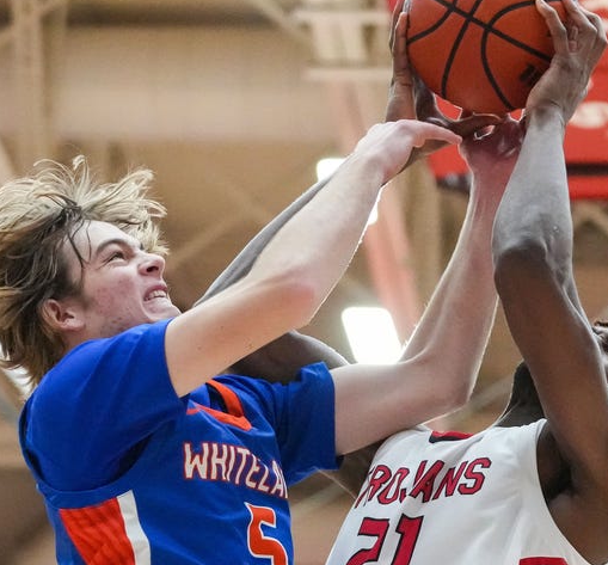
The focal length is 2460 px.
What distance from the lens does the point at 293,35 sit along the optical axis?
16.2 meters

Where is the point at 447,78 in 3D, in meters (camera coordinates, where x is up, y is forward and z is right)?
(0.46, 5.59, 0.33)

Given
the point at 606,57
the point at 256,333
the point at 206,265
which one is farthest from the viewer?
the point at 206,265

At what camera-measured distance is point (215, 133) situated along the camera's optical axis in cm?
1657

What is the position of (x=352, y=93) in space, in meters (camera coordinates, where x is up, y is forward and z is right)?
(1.22, 15.89, 0.32)

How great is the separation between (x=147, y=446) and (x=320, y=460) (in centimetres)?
70

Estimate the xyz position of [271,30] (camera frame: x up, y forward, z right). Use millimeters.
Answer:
(1740, 17011, -223)

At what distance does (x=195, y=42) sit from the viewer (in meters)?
17.0

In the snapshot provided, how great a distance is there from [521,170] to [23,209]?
3.62 feet

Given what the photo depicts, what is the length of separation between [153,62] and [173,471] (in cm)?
1184

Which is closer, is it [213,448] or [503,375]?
[213,448]

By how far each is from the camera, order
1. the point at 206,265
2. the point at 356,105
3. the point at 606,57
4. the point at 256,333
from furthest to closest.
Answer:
the point at 206,265 → the point at 356,105 → the point at 606,57 → the point at 256,333

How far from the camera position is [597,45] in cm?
528

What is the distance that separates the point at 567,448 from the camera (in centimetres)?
492

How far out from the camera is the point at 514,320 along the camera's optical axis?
4.88m

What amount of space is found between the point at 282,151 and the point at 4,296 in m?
13.9

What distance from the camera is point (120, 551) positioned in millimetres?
4884

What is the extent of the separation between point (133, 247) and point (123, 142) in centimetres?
1314

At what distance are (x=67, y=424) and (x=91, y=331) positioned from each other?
1.50ft

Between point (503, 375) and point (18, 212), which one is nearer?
point (18, 212)

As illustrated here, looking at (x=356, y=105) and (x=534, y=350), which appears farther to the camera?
(x=356, y=105)

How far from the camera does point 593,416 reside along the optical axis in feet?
15.8

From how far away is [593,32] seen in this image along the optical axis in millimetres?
5263
